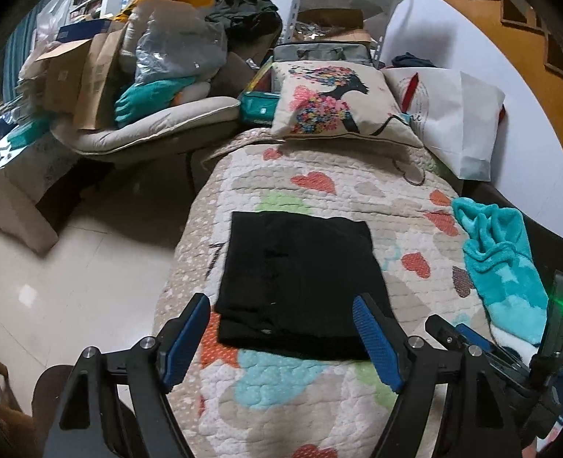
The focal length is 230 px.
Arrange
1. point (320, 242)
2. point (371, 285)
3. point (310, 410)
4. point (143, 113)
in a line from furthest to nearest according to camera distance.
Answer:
1. point (143, 113)
2. point (320, 242)
3. point (371, 285)
4. point (310, 410)

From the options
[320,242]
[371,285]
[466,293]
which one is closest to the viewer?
[371,285]

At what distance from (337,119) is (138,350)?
1.705ft

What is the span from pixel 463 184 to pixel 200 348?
2.643 ft

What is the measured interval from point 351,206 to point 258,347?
30.6 cm

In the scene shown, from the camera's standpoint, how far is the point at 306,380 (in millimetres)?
193

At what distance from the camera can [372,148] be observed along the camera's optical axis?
0.549m

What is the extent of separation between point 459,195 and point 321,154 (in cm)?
48.7

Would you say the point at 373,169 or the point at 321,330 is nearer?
the point at 321,330

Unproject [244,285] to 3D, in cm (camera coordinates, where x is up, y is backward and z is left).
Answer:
(-5.4, -20.8, 3.5)

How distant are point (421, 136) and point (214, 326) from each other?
2.442 feet

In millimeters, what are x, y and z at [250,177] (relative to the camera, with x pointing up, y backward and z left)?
(101, -436, 62)

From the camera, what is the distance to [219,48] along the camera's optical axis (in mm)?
588

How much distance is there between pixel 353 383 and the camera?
19.3cm

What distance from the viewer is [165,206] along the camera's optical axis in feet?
2.799

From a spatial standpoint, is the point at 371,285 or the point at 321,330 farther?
the point at 371,285

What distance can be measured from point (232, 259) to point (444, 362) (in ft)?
0.647

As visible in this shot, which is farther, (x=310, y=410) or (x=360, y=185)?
(x=360, y=185)

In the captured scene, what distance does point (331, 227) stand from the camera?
283 millimetres

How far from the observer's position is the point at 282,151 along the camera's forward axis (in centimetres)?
49.8

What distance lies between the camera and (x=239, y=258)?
222 millimetres

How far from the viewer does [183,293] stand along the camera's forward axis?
0.894 feet

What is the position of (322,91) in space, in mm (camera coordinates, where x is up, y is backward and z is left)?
(325, -456, -96)
